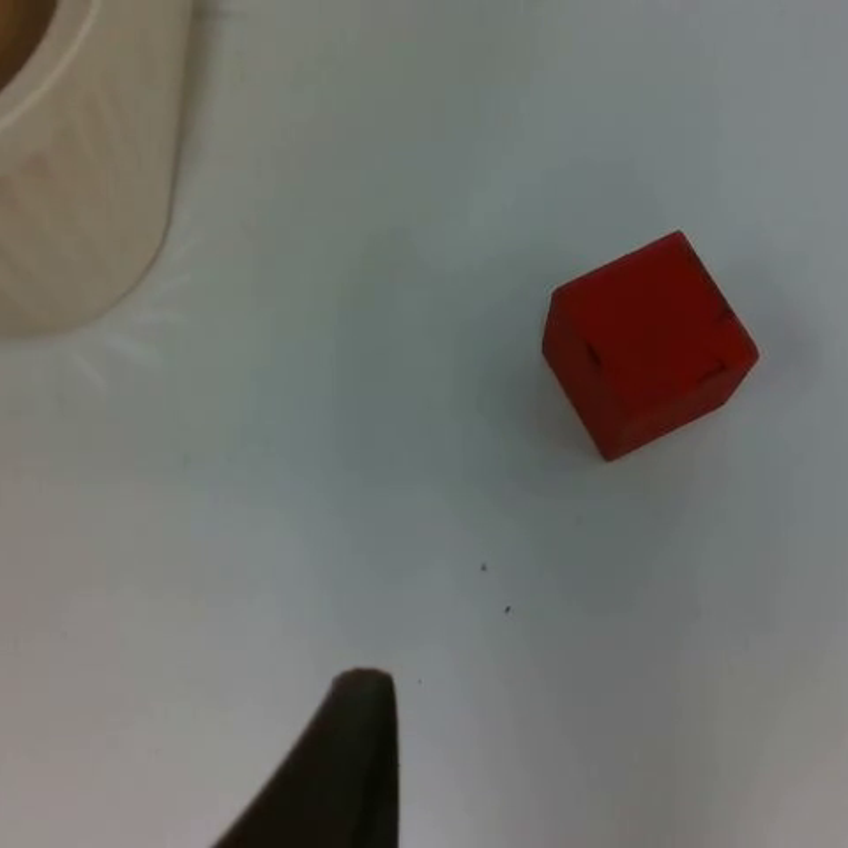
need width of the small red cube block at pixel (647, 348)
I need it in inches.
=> 2.5
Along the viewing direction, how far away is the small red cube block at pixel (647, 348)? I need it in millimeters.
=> 343
